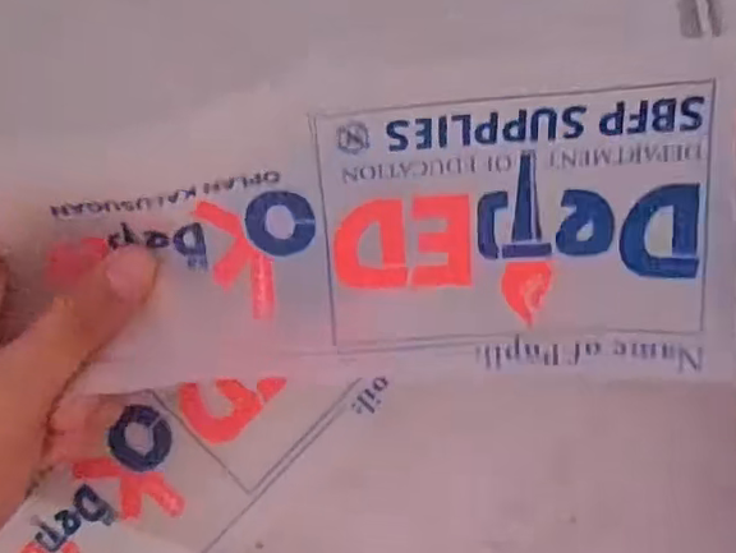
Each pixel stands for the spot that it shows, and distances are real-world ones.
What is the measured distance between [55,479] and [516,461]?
17.7 centimetres

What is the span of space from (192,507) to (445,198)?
0.154 meters

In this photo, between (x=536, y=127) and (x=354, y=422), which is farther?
(x=354, y=422)

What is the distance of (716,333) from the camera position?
0.259 m

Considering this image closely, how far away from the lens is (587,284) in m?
0.271

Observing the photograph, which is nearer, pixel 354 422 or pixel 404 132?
pixel 404 132

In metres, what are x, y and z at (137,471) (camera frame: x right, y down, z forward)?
(-0.090, 0.076, 0.295)

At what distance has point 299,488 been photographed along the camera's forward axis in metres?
0.292

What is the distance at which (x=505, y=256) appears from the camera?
0.270m

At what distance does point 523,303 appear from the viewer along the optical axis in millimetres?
274

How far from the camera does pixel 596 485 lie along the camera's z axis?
0.925ft

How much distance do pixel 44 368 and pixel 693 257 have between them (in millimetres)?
221

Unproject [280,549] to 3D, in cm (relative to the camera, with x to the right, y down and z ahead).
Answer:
(-3.4, 10.6, 29.3)

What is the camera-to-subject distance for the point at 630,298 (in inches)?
10.56

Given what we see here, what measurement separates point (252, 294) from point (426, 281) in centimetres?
6.2

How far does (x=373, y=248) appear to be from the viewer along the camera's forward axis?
10.54 inches

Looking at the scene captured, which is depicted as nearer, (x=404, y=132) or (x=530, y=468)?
(x=404, y=132)

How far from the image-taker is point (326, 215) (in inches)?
10.44

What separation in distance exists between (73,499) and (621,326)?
0.218 metres

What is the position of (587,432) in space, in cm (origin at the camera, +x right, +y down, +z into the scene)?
(8.1, 5.7, 27.9)

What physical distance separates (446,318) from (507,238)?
36 millimetres
